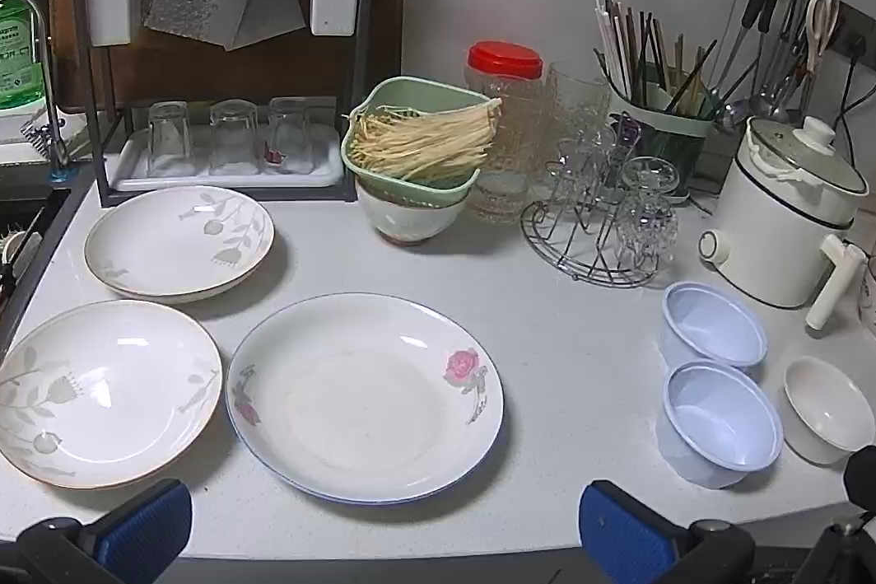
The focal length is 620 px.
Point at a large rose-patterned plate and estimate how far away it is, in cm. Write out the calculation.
Pixel: (365, 396)
Edges: (226, 380), (503, 419)
Size in pixels = √((503 − 226)² + (419 − 380)²) = 280 px
Real size ≈ 20.2 cm
Distance from the camera = focal length × real size / size in pixels = 620 × 20.2 / 280 = 44.7 cm
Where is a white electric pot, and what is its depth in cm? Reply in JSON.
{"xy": [784, 213], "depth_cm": 57.1}
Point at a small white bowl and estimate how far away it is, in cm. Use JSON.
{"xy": [829, 408], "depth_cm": 50.6}
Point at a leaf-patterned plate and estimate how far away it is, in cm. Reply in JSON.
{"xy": [106, 392], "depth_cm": 45.0}
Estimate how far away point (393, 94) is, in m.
0.606
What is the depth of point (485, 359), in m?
0.477
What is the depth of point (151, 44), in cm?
61.3
